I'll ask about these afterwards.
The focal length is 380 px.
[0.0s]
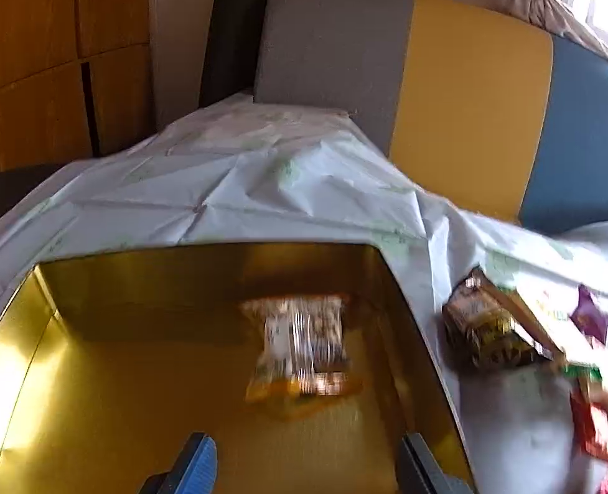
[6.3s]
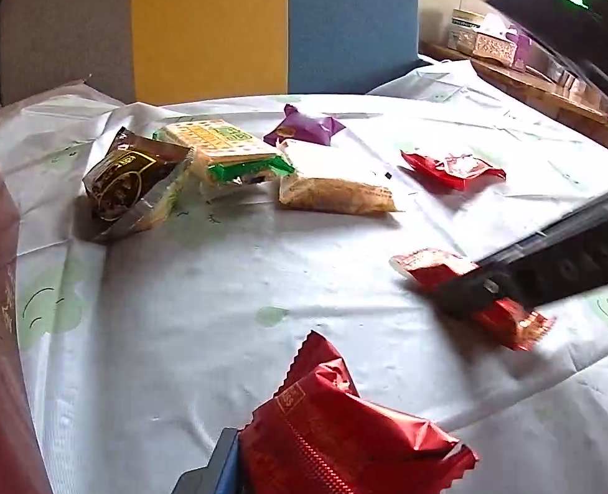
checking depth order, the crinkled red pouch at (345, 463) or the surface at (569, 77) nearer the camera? the crinkled red pouch at (345, 463)
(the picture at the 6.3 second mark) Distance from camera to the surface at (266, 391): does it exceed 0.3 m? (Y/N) N
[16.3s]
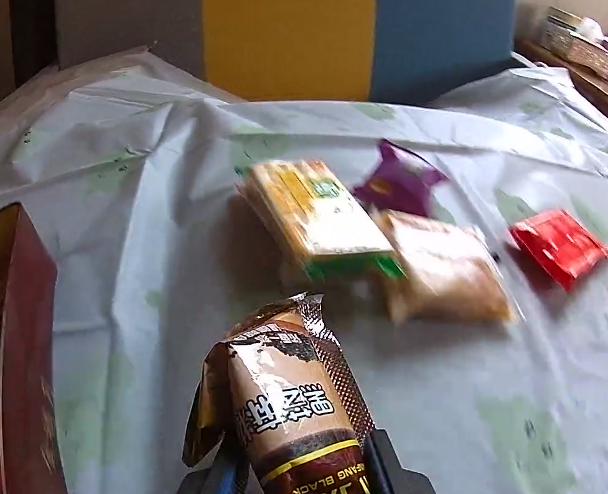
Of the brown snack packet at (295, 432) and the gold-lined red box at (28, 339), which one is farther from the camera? the gold-lined red box
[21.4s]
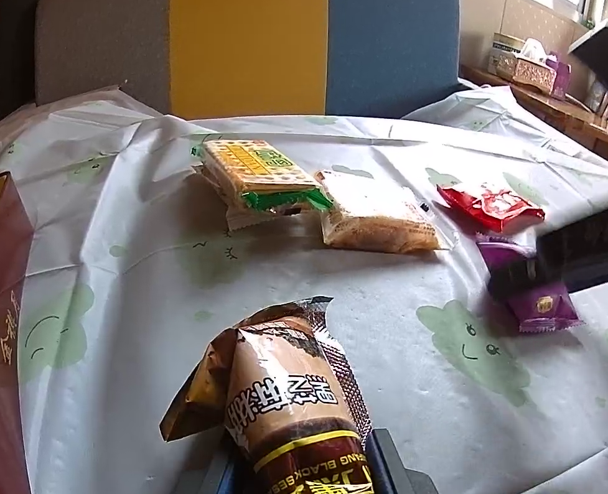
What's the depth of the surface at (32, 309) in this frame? 0.165 m
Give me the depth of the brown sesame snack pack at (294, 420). 0.089 m
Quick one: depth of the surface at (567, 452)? 0.117 m
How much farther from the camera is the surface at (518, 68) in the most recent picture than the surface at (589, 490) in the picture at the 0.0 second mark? 0.821 m
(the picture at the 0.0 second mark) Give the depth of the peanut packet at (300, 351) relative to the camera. 0.215 m
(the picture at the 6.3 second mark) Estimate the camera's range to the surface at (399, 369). 0.145 m
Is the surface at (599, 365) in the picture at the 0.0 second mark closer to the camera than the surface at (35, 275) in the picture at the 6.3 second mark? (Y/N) N
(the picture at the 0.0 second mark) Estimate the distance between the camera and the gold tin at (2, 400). 0.184 m
